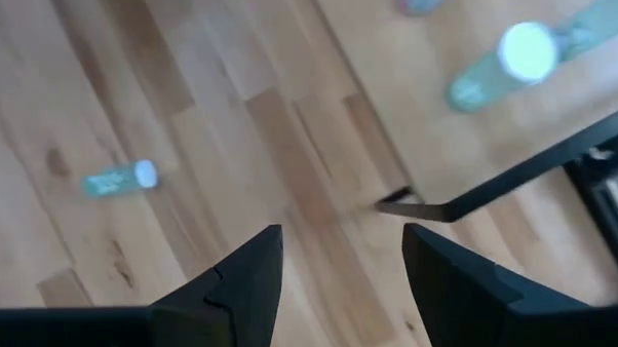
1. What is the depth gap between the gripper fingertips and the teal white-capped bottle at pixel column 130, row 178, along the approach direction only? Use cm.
roughly 20.4 cm
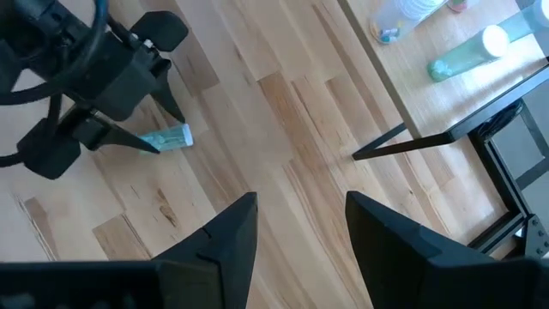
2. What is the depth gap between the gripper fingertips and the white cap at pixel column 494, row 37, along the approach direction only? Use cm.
roughly 14.1 cm
